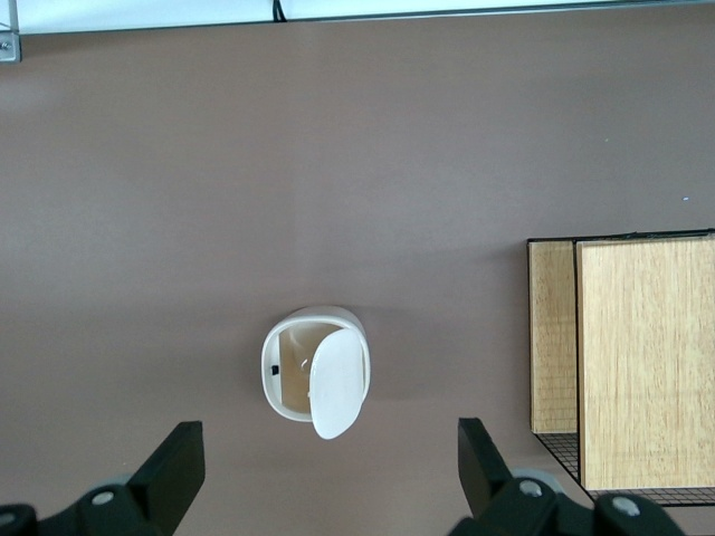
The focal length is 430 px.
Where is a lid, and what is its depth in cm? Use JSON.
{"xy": [336, 371], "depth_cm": 52.3}
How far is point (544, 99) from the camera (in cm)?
64.1
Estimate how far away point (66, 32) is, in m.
0.65
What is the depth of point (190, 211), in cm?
65.6
